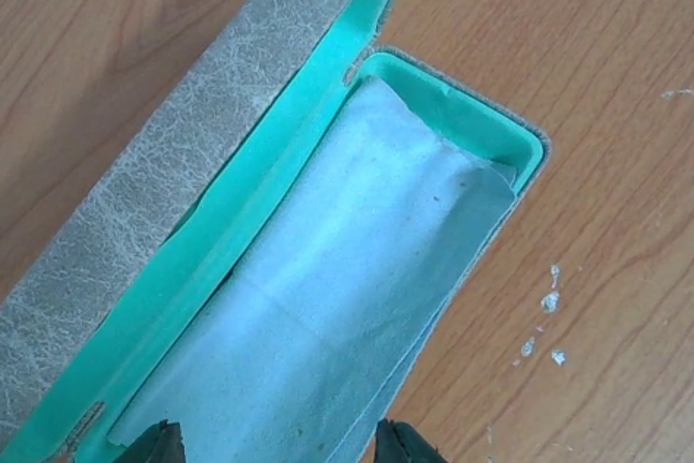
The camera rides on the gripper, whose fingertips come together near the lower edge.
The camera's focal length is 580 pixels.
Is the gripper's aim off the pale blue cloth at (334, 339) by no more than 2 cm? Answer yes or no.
No.
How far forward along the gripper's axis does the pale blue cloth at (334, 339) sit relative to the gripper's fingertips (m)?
0.074 m.
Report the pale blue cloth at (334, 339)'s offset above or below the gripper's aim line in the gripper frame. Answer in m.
Down 0.025 m.
